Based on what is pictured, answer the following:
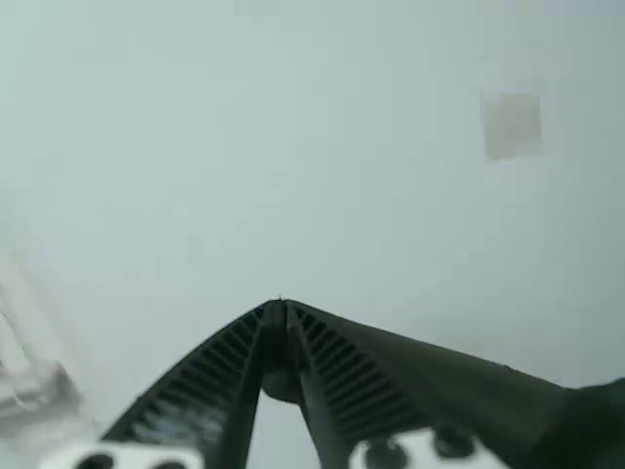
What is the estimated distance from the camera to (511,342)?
51.0cm

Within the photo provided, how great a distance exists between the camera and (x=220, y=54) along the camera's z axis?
34.8cm

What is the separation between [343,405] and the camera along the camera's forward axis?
8.9 cm

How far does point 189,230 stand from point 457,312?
298 mm

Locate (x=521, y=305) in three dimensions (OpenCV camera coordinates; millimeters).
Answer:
(240, 83, 493)

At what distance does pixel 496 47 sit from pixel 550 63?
53 mm

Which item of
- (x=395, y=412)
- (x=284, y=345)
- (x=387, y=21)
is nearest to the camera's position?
(x=395, y=412)

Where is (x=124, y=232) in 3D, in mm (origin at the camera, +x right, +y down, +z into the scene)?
(-153, 2, 379)

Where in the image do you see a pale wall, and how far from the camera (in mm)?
[293, 148], 387 mm

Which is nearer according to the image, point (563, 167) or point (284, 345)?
point (284, 345)

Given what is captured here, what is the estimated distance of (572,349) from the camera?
0.519 metres

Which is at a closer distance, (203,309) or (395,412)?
(395,412)

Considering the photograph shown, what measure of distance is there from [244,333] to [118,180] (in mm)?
296

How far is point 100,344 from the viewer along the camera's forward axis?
0.396 meters

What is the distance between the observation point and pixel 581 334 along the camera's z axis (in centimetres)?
51.3

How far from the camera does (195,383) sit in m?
0.094

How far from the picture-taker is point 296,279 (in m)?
0.427

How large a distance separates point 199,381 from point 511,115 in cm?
41.4
